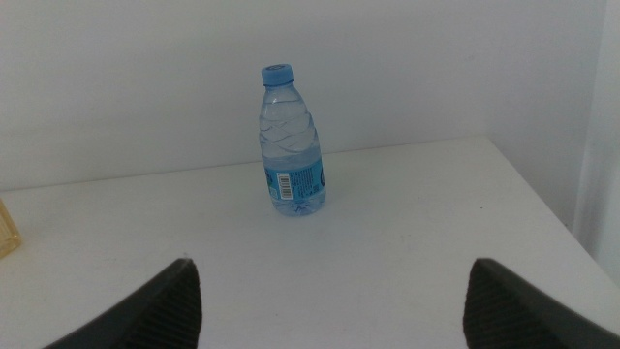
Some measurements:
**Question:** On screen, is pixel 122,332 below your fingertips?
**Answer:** yes

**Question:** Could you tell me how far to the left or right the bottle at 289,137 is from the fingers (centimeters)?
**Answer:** left by 2.9 centimeters

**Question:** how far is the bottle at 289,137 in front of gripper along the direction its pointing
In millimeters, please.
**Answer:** 336 millimeters

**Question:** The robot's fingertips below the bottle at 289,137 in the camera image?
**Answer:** yes

